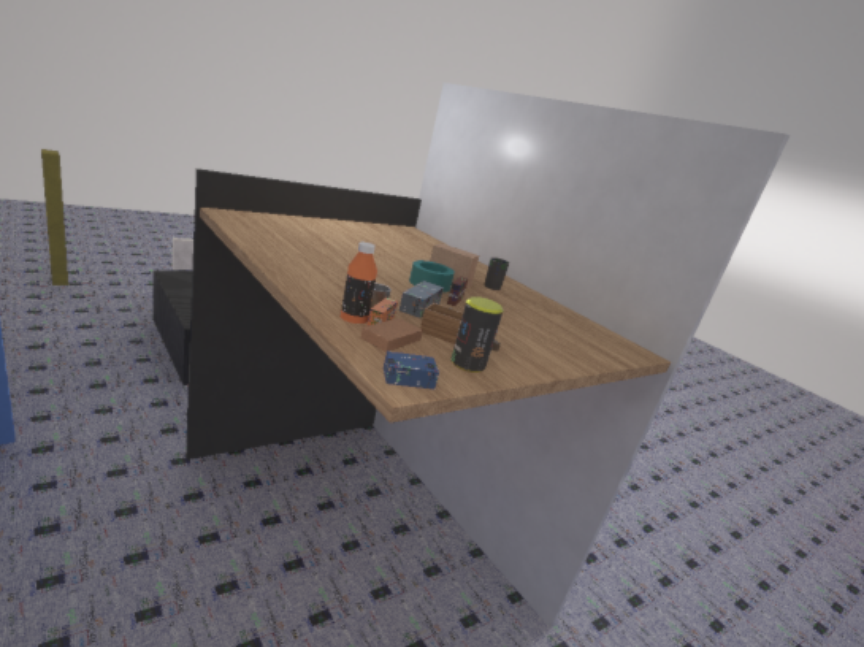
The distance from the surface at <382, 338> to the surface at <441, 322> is 15.2 cm.
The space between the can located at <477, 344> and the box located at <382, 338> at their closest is 7.9 cm.
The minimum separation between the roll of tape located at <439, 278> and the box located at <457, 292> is 3.0 cm.
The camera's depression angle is 20°.
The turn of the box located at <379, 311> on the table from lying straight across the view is 75°.
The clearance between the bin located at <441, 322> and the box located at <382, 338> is 3.4 cm.
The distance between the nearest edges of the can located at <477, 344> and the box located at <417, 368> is 6.8 cm.
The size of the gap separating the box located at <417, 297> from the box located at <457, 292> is 2.5 cm.
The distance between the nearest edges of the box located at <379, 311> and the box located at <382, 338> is 1.0 cm.
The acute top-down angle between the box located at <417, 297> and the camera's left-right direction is 70°.
